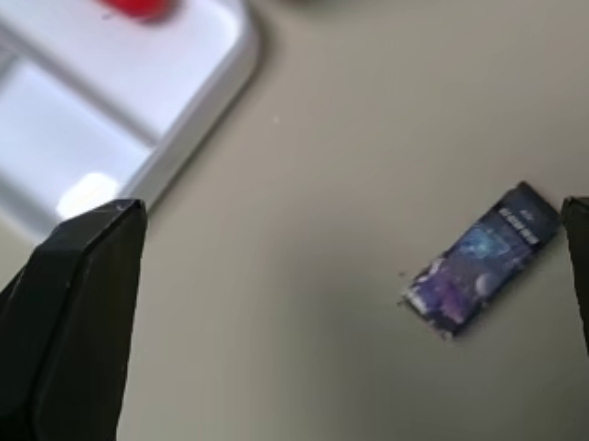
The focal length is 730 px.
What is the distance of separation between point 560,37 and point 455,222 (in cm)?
5.8

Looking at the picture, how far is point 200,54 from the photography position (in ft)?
0.665

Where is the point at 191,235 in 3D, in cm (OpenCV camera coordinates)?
(-2.8, 0.4, 19.7)

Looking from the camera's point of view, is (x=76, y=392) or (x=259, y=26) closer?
(x=76, y=392)

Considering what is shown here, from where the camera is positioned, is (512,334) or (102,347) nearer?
(102,347)

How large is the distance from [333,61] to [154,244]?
70mm

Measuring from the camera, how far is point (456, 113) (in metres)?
0.194

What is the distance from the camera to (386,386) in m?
0.186

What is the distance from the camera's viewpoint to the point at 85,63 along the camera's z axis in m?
0.205

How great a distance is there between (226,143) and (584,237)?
11.1cm

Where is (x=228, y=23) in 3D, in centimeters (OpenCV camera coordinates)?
(-1.9, -5.5, 20.2)

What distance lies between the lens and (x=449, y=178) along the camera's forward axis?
0.192m

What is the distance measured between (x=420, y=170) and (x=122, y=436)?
0.340 feet

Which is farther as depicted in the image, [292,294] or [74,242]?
[292,294]

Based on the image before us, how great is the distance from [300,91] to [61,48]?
0.069 meters

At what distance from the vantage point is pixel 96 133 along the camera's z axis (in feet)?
0.659

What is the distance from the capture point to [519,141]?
7.52 inches

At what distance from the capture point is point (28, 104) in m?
0.204

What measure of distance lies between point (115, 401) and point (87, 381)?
14mm

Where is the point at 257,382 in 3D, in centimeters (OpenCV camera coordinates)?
(-1.0, 4.2, 18.9)

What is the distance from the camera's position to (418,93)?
196 millimetres
